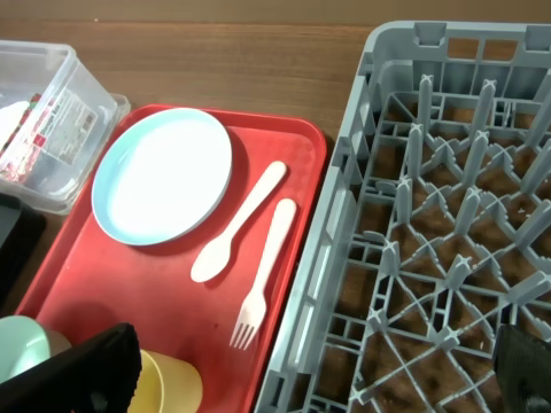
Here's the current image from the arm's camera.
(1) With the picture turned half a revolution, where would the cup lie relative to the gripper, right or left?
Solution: right
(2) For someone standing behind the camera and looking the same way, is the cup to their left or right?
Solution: left
